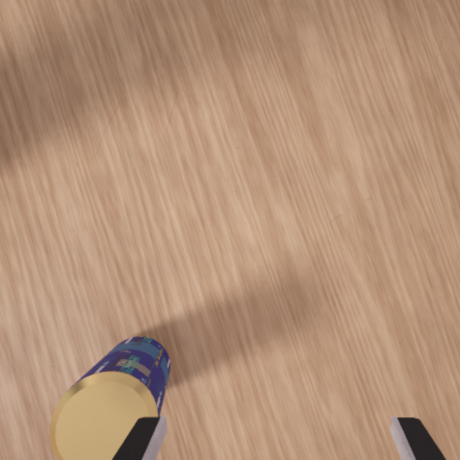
the can at 110,401 sideways distance from gripper (m; count right as positive) ... -0.09
point 389,212 up/down from approach axis (gripper frame) (m; count down as positive) ... -0.02
remaining stroke from the gripper tips to the can at 110,401 (m) ... 0.07
forward gap from fingertips along the tool axis to point 389,212 (m) ... 0.29
forward distance from the jaw tips along the tool axis to point 160,348 (m) ... 0.18
point 389,212 left or right of hand ... right
